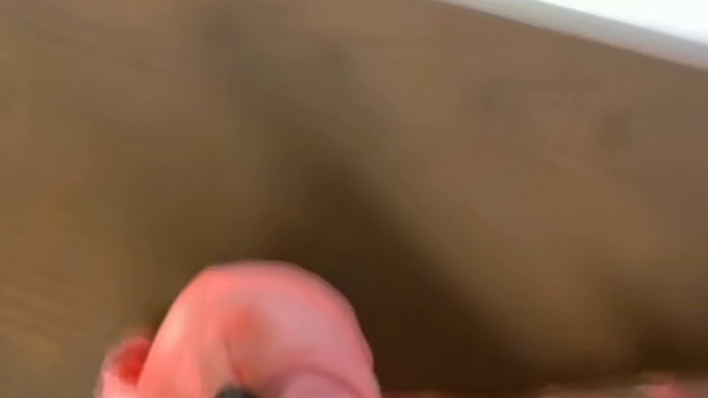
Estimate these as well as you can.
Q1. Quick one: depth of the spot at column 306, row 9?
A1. 49.1 centimeters.

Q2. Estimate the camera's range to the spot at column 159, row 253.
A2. 37.8 centimeters.

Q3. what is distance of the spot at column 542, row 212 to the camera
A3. 45.9 centimeters.

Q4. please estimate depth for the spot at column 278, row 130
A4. 43.7 centimeters.

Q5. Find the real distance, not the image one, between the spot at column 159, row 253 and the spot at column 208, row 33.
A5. 17.0 centimeters.

